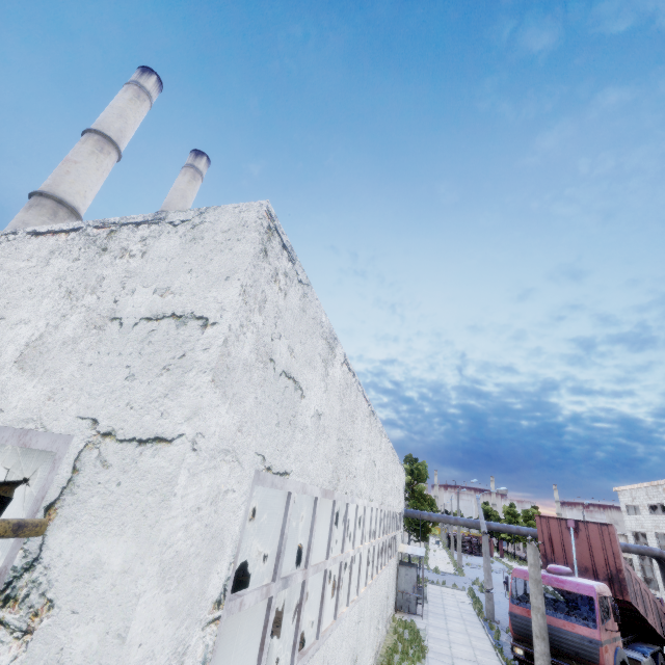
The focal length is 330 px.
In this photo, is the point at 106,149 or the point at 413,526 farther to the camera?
the point at 413,526

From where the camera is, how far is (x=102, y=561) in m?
2.37

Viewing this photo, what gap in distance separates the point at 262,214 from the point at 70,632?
12.4 feet

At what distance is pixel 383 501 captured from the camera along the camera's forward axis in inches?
550

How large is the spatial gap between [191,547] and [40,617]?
3.25ft

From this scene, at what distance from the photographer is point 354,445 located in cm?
844

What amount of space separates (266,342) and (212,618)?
2.60 m

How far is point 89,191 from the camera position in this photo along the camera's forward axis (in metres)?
21.2

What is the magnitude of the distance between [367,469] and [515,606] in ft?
29.5

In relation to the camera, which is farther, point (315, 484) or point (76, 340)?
point (315, 484)

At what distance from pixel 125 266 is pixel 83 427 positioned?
1917 millimetres

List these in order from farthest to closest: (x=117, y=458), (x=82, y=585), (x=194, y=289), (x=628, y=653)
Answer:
(x=628, y=653)
(x=194, y=289)
(x=117, y=458)
(x=82, y=585)

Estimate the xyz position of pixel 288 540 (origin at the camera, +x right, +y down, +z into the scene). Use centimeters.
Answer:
(-325, 1532, 2445)

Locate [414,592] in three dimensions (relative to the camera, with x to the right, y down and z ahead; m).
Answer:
(4.71, 15.02, 19.19)

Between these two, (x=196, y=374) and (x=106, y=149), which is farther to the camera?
(x=106, y=149)

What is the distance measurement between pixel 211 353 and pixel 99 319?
1.59 m

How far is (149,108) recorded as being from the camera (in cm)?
2611

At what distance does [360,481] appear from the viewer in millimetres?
9117

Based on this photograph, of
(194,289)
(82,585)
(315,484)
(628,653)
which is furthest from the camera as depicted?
(628,653)

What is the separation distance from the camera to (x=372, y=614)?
11.4 m

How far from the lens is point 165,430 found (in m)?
2.75

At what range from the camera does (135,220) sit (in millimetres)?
4359

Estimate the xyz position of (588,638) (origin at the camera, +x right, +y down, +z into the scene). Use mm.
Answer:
(8383, 10016, 10883)
